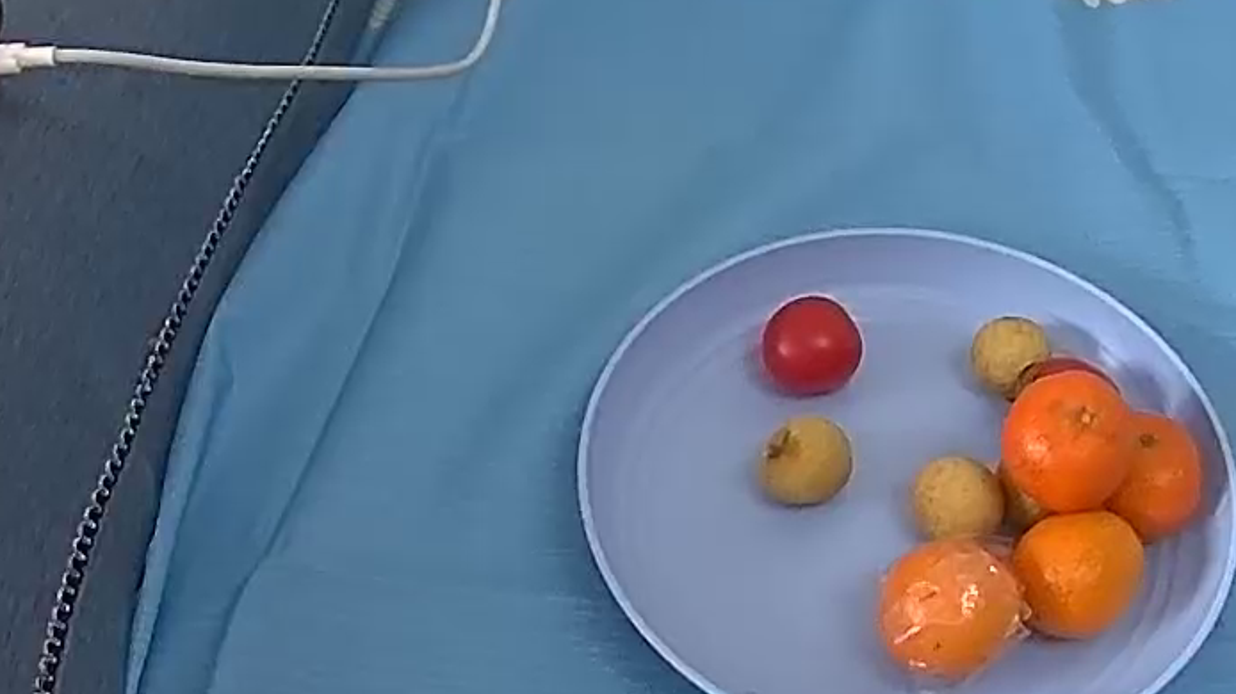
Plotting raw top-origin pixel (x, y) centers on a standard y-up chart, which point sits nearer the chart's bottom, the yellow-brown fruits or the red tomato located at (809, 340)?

the red tomato

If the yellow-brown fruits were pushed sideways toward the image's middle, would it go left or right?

left

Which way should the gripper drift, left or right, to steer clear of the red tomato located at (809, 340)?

left

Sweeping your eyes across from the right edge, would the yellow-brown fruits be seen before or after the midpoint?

before

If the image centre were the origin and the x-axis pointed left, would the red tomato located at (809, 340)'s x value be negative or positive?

negative

